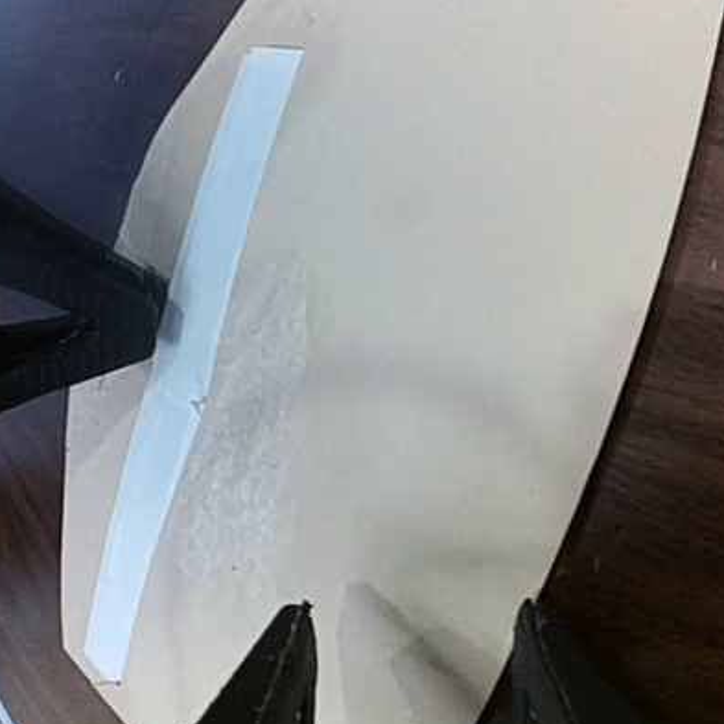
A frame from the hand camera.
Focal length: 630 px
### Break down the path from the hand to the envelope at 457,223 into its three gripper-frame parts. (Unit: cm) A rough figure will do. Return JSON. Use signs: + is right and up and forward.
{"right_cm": 1, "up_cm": 5, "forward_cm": 5}

